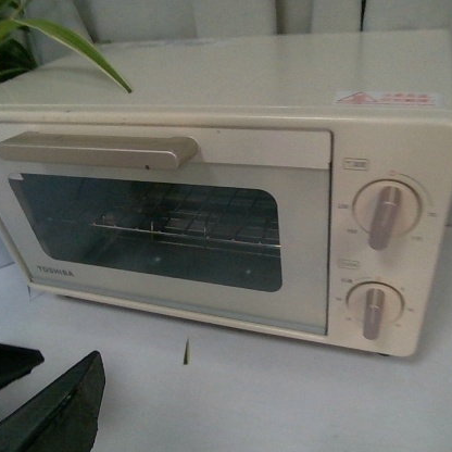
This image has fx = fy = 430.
Question: Robot, how far forward along the gripper's axis is the oven from your fingertips? I need it in centimetres. Use a full sentence.
Answer: The forward offset of the oven from the gripper's fingertips along the gripper's pointing direction is 19.6 cm.

Question: gripper axis vs the oven: inside 2 cm? Yes or no?
Answer: no

